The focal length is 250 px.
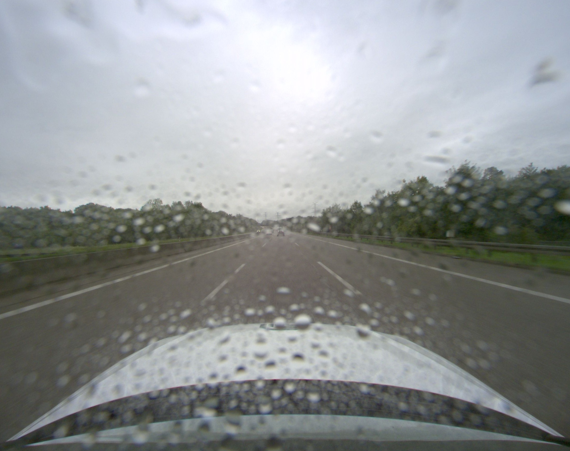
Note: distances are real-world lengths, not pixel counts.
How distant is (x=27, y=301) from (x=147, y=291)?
8.05 ft

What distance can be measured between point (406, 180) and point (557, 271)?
22.4 metres

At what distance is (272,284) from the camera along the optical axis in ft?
23.1

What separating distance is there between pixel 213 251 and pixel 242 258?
5.63 meters

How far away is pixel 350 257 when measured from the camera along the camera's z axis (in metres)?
13.7

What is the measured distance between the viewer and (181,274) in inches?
347

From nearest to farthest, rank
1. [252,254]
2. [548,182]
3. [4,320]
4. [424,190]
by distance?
[4,320], [252,254], [424,190], [548,182]

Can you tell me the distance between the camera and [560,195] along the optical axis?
44157 millimetres

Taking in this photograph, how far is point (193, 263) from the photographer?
1190 cm

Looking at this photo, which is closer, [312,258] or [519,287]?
[519,287]

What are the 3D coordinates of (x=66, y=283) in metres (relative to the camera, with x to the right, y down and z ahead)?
(-7.05, 1.83, 7.65)

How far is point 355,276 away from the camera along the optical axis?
313 inches

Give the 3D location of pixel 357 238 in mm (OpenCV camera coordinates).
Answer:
(9164, 1681, 31724)

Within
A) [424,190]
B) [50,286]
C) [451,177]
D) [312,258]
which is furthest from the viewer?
[424,190]

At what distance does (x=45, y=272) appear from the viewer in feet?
24.8

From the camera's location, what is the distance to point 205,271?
30.7 feet

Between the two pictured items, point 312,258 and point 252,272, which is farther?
point 312,258

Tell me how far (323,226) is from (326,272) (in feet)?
212

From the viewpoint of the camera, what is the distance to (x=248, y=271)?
925cm

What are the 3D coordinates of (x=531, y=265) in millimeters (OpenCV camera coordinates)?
(8840, 1447, 9170)

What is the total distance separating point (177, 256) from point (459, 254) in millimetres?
16227

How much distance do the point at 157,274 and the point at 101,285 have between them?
1.87 meters

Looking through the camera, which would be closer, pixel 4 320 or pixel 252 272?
pixel 4 320
